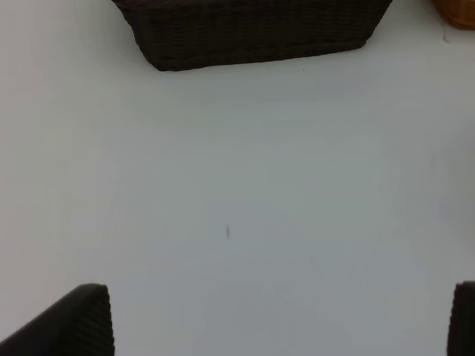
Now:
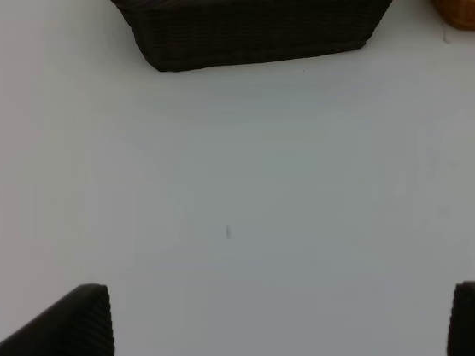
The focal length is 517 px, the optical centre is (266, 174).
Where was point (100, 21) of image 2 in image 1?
[100, 20]
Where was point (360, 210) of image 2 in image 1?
[360, 210]
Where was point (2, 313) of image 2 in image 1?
[1, 313]
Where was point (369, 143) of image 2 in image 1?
[369, 143]
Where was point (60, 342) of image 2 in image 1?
on the gripper
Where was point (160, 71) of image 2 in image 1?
[159, 70]
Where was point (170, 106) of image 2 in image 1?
[170, 105]
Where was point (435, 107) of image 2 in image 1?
[435, 106]
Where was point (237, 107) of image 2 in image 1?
[237, 106]
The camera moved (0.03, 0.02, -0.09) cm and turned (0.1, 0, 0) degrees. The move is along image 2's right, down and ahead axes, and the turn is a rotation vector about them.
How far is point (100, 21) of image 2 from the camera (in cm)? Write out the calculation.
In image 1: (100, 20)
Lens distortion: small
With the camera's turn undone = (100, 20) rotated by (-0.1, 0, 0) degrees = (100, 21)
Disparity in x = 100 - 100 = 0 px, too small to triangulate
Depth by eye ≈ 57.6 cm
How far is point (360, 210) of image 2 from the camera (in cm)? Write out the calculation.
In image 1: (360, 210)
Lens distortion: small
With the camera's turn undone = (360, 210) rotated by (-0.1, 0, 0) degrees = (360, 211)
Disparity in y = 211 - 210 = 1 px, too small to triangulate
Depth by eye ≈ 45.1 cm
